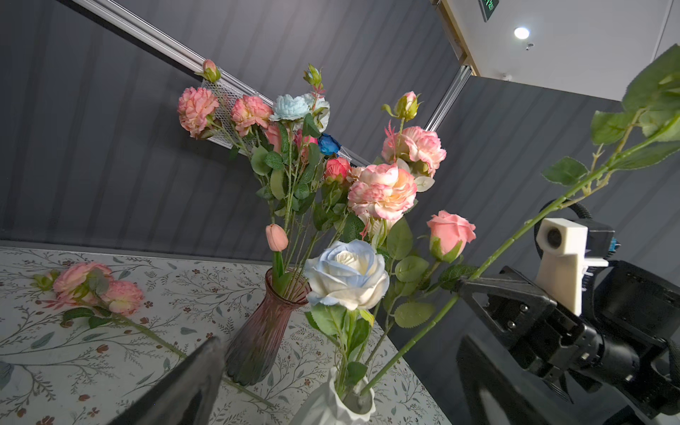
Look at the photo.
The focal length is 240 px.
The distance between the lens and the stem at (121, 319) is 44.7 cm.
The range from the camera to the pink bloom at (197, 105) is 38.2 cm.
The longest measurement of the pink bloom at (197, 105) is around 7.0 cm.
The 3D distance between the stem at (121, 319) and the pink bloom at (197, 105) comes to 39.9 cm.
